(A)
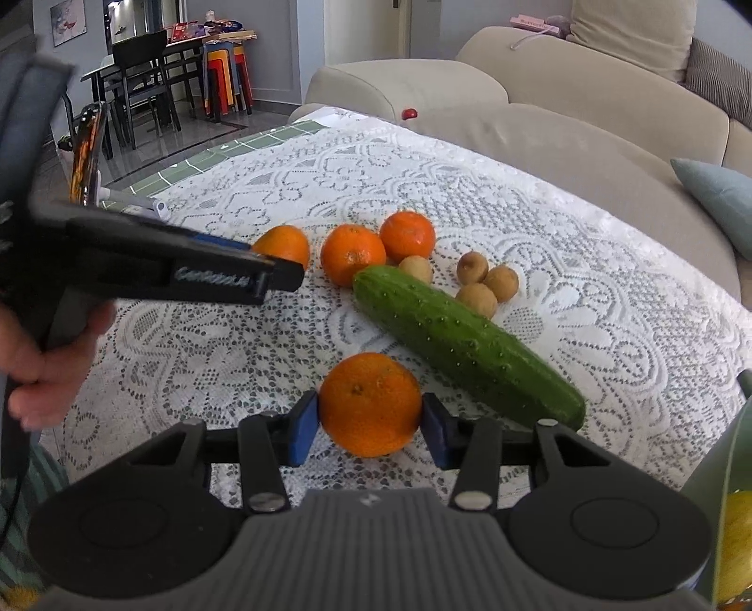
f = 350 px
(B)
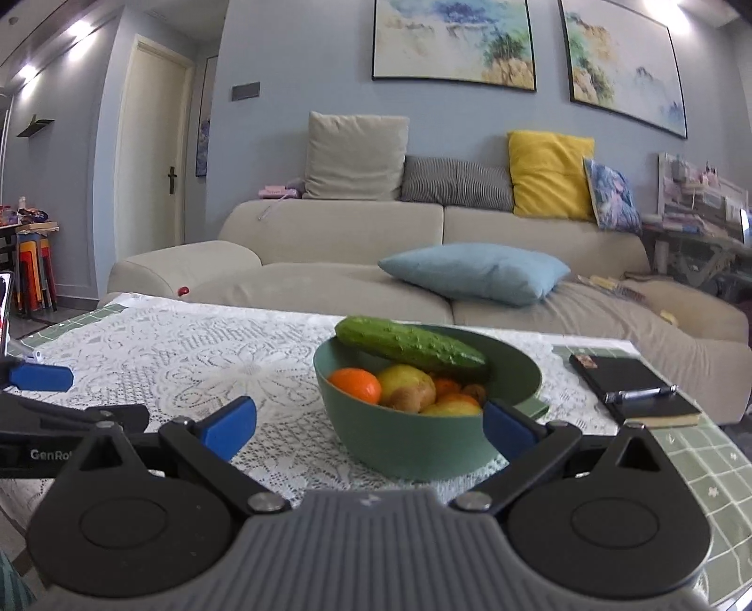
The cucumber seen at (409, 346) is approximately 4.0 centimetres in width.
